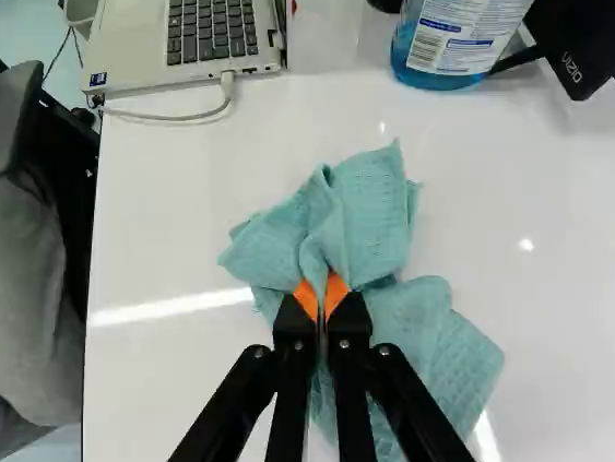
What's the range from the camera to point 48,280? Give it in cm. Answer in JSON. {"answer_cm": 44.6}
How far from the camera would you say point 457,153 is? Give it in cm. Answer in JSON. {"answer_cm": 26.2}
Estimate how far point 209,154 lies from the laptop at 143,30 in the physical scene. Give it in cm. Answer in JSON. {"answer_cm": 18.7}
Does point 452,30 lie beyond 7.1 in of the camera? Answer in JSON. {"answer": true}
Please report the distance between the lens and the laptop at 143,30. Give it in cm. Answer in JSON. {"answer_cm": 31.6}
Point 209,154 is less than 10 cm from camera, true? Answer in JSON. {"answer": false}
